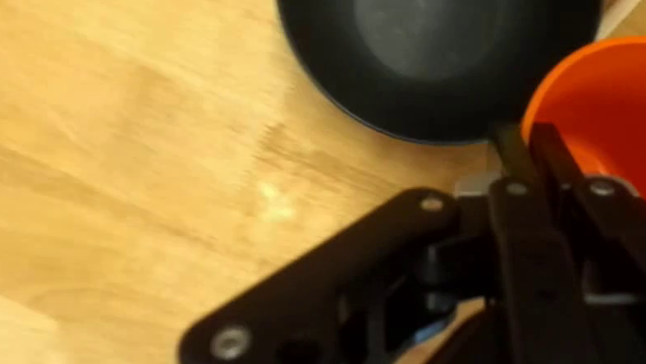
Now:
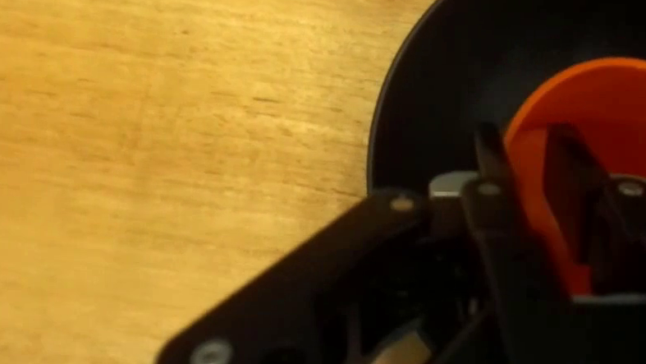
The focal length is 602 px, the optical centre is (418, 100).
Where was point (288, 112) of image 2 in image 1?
out of view
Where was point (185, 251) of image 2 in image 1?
out of view
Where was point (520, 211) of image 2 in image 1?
on the gripper
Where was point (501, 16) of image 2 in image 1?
out of view
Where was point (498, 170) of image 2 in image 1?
on the gripper
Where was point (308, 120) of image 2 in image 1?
out of view
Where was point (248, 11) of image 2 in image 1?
out of view
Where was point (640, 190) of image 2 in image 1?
on the gripper
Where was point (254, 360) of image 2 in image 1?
on the gripper
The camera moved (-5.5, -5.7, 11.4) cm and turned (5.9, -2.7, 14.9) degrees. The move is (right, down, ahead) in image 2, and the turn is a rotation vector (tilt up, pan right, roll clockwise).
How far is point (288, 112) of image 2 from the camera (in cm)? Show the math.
Same point in image 1: out of view, so can't triangulate
Depth ≈ 26.9 cm
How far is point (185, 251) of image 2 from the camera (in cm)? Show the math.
Same point in image 1: out of view, so can't triangulate
Depth ≈ 25.7 cm
